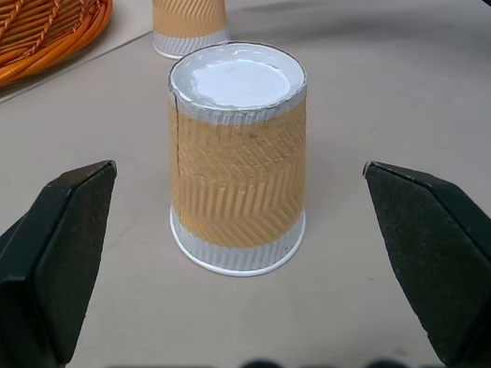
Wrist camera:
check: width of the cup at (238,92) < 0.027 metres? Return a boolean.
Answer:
False
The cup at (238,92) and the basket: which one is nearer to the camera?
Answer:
The cup.
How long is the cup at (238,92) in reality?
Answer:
0.107 metres.
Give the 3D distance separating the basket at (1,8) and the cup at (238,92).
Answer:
0.242 metres.
